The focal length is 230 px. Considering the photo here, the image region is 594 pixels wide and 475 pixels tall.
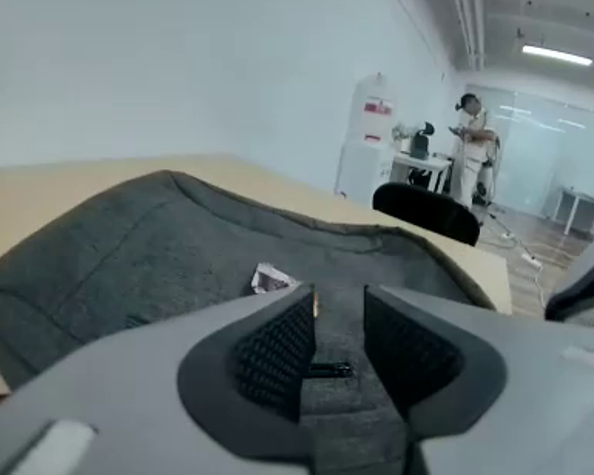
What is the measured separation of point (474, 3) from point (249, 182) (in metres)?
3.21

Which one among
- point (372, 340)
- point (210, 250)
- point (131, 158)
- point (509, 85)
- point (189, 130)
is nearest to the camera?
point (372, 340)

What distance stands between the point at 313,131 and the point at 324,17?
635 millimetres

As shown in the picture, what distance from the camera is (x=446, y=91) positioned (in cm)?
298.8

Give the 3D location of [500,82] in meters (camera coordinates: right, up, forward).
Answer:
(3.866, 2.778, 2.716)

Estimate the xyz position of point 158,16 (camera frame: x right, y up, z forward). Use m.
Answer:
(-0.467, 0.627, 0.468)

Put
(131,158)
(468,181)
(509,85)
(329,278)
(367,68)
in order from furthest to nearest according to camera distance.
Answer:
(509,85) → (468,181) → (367,68) → (131,158) → (329,278)

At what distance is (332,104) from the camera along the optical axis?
121.2 centimetres

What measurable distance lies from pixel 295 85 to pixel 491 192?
2959 mm

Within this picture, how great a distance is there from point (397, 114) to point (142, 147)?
1.51 meters

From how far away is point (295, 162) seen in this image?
1227mm

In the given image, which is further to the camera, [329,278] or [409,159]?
[409,159]

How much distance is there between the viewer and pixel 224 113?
2.669ft

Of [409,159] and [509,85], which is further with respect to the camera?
[509,85]

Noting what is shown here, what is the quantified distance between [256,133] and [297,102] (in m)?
0.28

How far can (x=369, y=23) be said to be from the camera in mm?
1067

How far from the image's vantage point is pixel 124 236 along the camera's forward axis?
21.2cm

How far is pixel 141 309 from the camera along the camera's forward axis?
0.584 ft

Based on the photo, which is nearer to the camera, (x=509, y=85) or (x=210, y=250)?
(x=210, y=250)

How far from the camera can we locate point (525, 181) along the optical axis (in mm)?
3066

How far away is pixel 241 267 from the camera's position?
0.785ft

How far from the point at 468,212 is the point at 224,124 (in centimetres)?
96.2

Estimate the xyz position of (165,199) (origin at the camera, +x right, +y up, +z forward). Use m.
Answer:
(-0.152, 0.037, 0.256)
